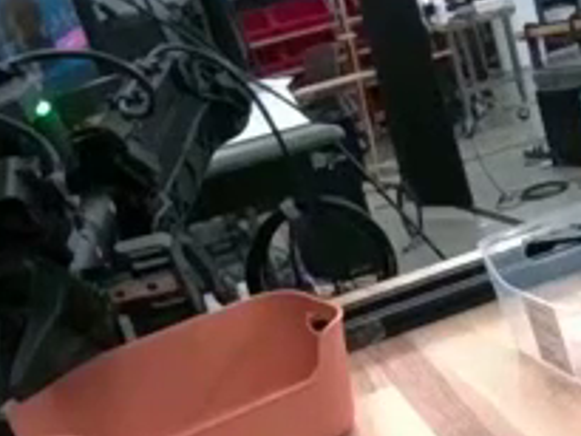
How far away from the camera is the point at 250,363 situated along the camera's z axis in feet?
2.311

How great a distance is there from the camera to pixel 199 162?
0.834 meters

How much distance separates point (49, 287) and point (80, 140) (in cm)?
12.4

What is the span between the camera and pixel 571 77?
15.056 feet

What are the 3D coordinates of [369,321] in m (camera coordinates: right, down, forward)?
(0.067, 0.086, 0.775)

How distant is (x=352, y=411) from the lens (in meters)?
0.610

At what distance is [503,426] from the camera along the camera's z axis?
0.541 m

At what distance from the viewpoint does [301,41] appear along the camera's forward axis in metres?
4.888

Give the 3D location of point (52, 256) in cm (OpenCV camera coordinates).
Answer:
(-13.5, 2.5, 59.0)

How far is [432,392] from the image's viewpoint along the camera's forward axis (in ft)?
2.082

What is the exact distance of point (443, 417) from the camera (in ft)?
1.916

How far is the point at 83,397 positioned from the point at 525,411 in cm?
30.2

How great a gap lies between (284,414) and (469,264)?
1.006 feet

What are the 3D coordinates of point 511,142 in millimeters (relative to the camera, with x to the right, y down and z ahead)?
(1189, -407, 4950)

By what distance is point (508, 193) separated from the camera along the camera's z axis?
15.324 ft
